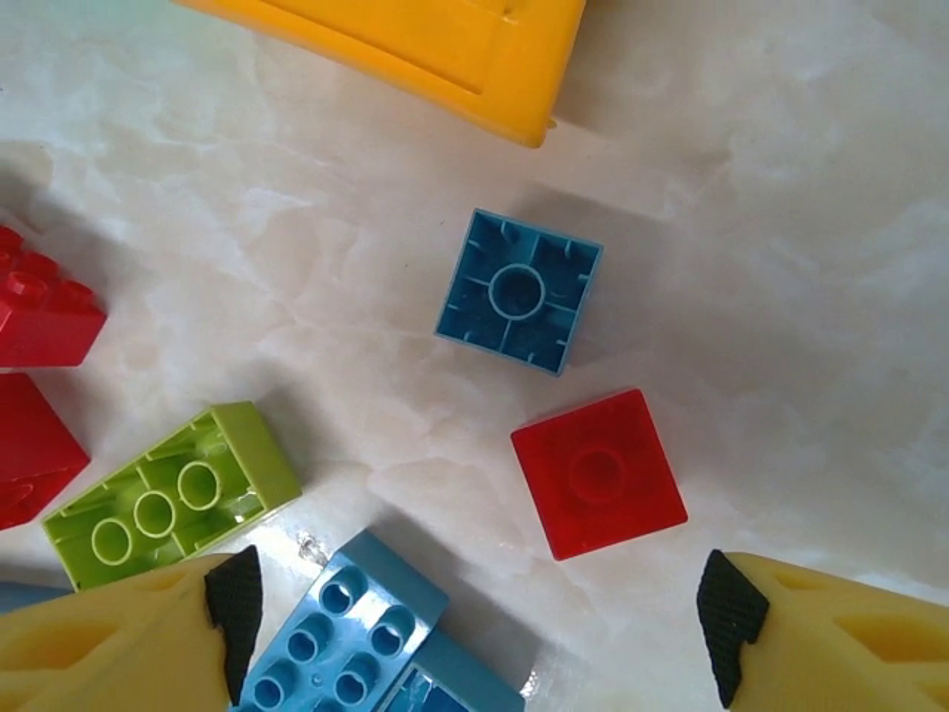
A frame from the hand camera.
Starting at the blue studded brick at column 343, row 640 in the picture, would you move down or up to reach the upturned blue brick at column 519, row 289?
up
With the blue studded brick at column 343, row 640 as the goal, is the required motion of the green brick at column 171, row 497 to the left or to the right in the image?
right
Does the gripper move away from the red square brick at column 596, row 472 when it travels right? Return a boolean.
false
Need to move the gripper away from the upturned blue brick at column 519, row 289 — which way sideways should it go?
left
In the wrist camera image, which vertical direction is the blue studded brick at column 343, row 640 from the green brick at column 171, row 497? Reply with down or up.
down
